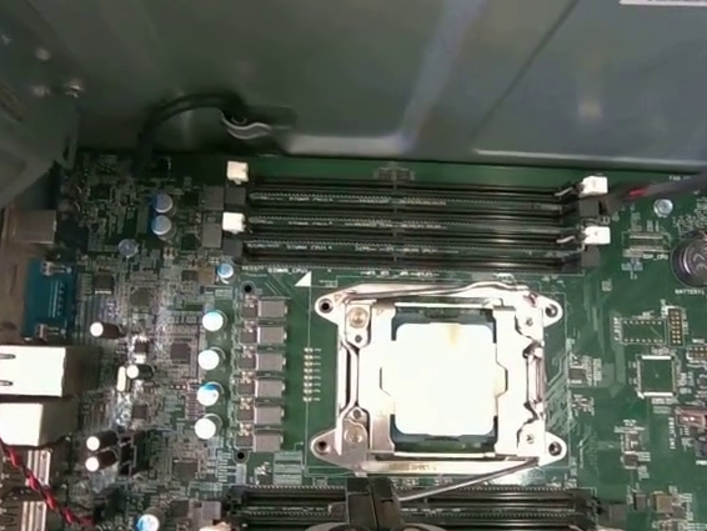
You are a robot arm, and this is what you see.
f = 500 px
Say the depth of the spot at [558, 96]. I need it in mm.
About 165mm
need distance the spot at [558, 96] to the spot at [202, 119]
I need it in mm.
About 125mm
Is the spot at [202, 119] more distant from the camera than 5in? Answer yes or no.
Yes
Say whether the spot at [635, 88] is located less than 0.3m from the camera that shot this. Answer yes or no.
Yes
